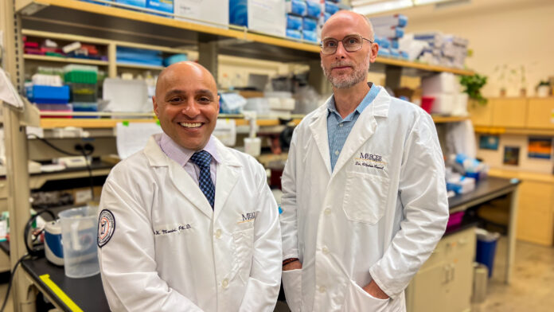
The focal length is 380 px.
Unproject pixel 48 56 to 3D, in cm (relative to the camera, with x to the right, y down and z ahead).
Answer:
(-273, -118, 454)

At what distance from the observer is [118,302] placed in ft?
3.37

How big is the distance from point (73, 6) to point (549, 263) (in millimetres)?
4889

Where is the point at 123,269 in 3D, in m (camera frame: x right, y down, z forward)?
(-0.41, 0.30, 1.01)

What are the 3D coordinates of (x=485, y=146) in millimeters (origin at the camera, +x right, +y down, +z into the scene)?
(3198, -141, 5832)

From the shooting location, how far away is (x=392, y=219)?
1.32 metres

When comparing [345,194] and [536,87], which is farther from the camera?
[536,87]

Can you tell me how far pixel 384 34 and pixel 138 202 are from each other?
2.64 meters

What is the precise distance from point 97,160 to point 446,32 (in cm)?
550

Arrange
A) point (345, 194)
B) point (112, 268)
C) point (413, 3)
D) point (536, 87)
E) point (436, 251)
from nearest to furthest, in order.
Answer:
point (112, 268) → point (345, 194) → point (436, 251) → point (413, 3) → point (536, 87)

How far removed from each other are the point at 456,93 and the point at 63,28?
3.45 meters

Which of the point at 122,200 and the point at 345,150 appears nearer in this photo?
the point at 122,200

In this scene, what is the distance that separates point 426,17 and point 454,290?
16.7ft

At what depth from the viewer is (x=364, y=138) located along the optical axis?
1.35 m

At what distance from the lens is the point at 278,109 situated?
7.88 feet

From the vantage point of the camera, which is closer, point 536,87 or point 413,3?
point 413,3

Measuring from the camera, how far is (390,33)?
3.06 meters

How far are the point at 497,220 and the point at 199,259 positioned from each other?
5.30 m

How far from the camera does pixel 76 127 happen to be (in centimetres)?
166

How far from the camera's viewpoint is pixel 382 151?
134 cm

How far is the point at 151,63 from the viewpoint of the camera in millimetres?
2527

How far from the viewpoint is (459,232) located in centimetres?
258

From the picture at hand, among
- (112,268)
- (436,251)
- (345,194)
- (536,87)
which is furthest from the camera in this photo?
(536,87)
